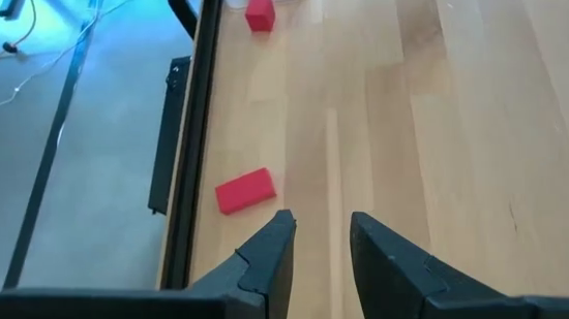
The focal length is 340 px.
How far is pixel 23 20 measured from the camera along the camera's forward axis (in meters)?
2.202

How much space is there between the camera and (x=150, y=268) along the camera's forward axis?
49.18 inches

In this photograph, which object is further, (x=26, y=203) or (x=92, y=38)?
(x=92, y=38)

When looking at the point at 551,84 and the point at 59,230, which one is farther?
the point at 59,230

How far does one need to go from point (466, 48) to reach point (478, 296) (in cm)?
39.9

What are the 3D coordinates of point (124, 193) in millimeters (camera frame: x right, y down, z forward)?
(-673, 145, 1421)

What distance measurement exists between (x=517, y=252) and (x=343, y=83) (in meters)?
0.247

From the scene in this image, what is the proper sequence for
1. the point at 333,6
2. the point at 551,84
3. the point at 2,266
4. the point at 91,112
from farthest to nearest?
the point at 91,112 → the point at 2,266 → the point at 333,6 → the point at 551,84

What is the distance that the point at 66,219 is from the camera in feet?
4.726

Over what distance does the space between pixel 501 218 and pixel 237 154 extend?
0.908ft

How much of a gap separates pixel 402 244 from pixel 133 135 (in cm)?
163.8

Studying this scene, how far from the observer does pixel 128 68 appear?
1.754m

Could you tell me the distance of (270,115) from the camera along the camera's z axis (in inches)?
15.94

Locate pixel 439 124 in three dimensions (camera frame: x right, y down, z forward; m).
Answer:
(0.163, -0.037, 0.350)

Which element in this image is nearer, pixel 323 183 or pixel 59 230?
pixel 323 183

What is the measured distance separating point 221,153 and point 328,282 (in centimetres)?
19.0

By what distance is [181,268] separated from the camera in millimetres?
340

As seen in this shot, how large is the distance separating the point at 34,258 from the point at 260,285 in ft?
5.687

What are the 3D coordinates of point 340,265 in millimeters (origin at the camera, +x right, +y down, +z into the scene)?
(54, 102, 315)

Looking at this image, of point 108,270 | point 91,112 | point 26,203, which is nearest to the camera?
point 108,270

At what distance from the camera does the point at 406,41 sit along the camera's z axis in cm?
40.2

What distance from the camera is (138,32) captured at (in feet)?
6.119

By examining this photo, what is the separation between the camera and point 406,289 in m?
0.063
